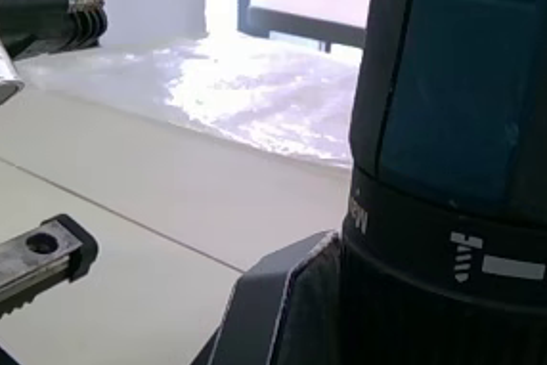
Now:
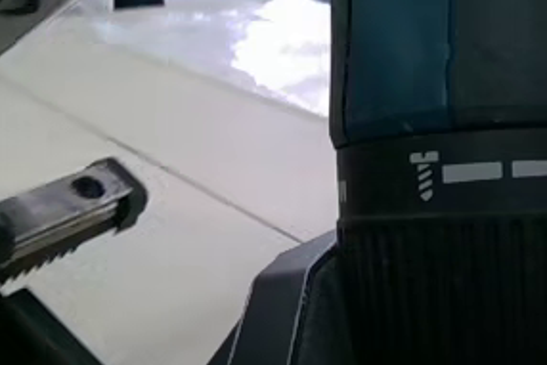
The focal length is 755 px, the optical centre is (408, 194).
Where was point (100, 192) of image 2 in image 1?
[53, 247]
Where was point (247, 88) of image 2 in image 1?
[183, 125]
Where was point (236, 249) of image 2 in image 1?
[179, 284]
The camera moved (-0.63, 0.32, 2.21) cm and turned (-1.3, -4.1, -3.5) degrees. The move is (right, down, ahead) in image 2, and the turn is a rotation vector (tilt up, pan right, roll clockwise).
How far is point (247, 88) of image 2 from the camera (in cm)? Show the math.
In image 1: (183, 125)
Lens distortion: small
Without the rotation = (183, 125) rotated by (1.3, 4.1, 3.5) degrees = (245, 97)
Shift in y = 97 - 88 = 9 px, too small to triangulate
Depth by eye ≈ 49.9 cm
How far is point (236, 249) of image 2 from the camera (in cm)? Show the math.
In image 1: (179, 284)
Lens distortion: small
Without the rotation = (179, 284) rotated by (1.3, 4.1, 3.5) degrees = (233, 253)
Shift in y = 253 - 249 = 4 px, too small to triangulate
Depth by eye ≈ 31.8 cm
